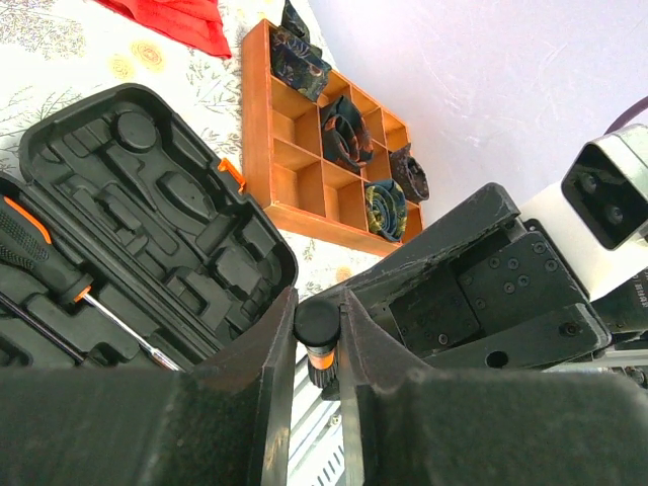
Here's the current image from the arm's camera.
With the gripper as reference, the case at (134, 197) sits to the left.
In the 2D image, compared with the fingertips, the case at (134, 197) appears higher.
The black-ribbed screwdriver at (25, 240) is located 22 cm from the end effector's fingertips.
